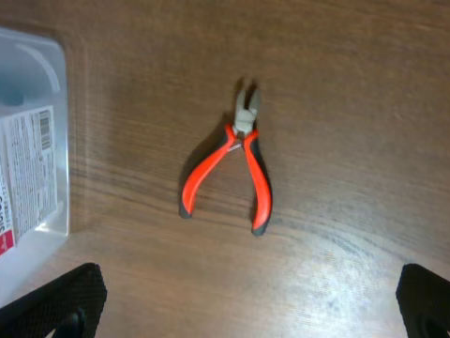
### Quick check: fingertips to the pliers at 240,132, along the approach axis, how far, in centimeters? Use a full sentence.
The axial distance from the jaws to the pliers at 240,132 is 13.4 cm.

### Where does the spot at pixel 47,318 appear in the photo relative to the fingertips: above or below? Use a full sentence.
In the photo, the spot at pixel 47,318 is below the fingertips.

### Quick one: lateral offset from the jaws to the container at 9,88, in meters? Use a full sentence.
To line the gripper up with the container at 9,88, it needs to move 0.181 m to the left.

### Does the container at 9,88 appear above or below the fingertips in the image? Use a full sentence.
In the image, the container at 9,88 is above the fingertips.

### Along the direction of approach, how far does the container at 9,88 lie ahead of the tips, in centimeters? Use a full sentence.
Along the gripper's pointing direction, the container at 9,88 lies ahead of the fingertips by 15.7 cm.

